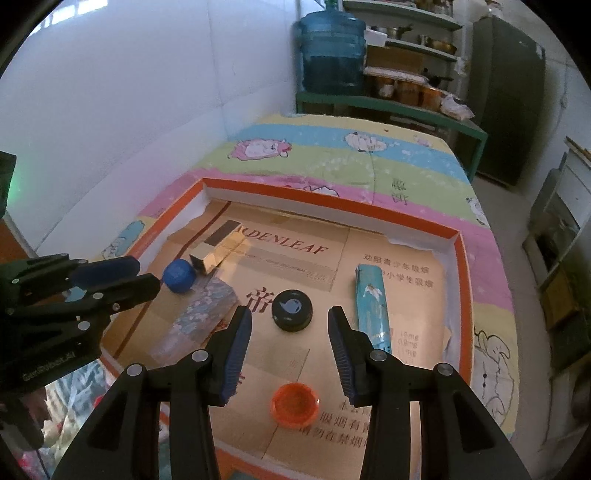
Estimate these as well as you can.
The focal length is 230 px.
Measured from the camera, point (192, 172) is 34.4 centimeters away.
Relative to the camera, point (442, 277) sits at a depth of 17.9 centimeters.
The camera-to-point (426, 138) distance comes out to 44.1 centimeters.
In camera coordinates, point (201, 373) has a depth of 6.9 centimeters.
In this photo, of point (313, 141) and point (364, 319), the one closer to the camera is point (364, 319).
